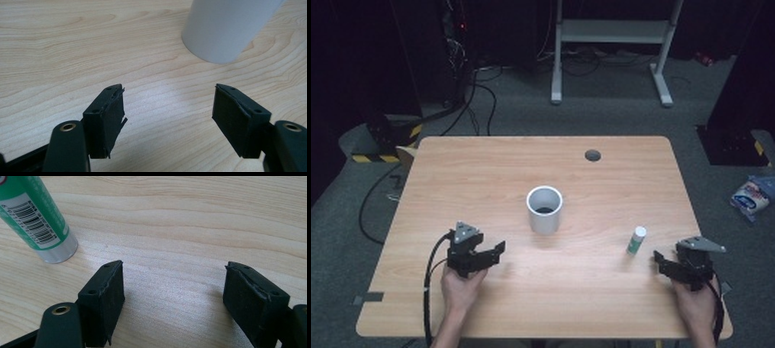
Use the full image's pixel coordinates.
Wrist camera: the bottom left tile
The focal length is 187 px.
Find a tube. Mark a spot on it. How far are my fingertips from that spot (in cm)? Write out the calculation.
Where the fingertips would meet: at (174, 280), depth ≈ 11.2 cm
Tube: at (29, 214), depth ≈ 8.7 cm
Ahead = object depth − fingertip depth = 8.7 − 11.2 = -2.5 cm
Right of the fingertips ≈ -7.0 cm
Down from the fingertips ≈ -3.2 cm
Distance = √(ahead² + right² + down²) = √((-2.5)² + (-7.0)² + (-3.2)²) = 8.1 cm
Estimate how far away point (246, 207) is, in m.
0.145
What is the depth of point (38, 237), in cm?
9.9
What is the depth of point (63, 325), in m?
0.055
